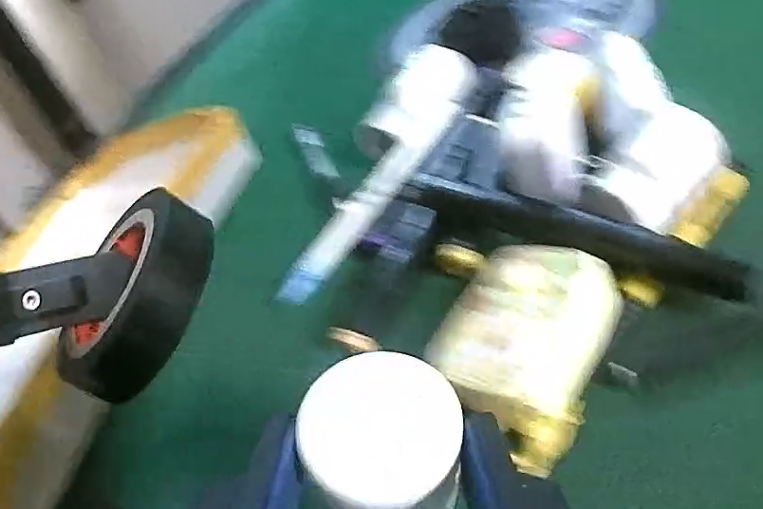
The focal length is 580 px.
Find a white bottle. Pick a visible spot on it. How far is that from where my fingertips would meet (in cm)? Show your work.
Where the fingertips would meet: pixel (387, 433), depth ≈ 12.9 cm
White bottle: pixel (380, 459), depth ≈ 9.9 cm
Forward = object depth - fingertip depth = 9.9 - 12.9 = -3.0 cm
Right of the fingertips ≈ -0.2 cm
Down from the fingertips ≈ -0.4 cm
Distance = √(forward² + right² + down²) = √((-3.0)² + (-0.2)² + (-0.4)²) = 3.0 cm
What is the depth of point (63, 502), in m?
0.228
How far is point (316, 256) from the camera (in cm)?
26.0
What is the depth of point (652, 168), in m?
0.194
